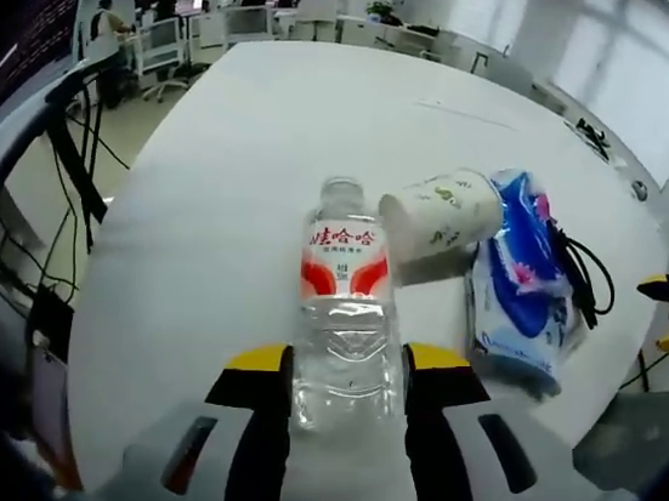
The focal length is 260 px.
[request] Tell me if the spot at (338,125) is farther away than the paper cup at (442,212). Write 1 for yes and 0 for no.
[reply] 1
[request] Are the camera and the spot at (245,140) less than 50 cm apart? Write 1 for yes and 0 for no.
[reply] 1
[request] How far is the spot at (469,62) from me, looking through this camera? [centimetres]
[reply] 216.9 cm.
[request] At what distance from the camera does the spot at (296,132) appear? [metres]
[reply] 0.295 m.
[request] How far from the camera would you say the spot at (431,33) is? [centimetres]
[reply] 222.9 cm.
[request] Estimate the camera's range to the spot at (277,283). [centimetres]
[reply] 18.0 cm.
